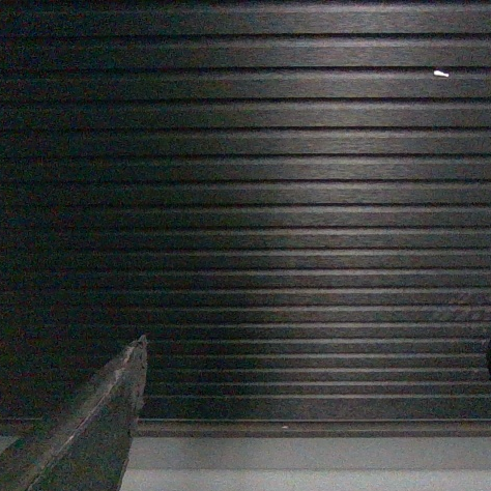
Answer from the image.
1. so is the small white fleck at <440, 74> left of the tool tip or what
No.
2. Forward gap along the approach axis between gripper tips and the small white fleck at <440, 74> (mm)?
271
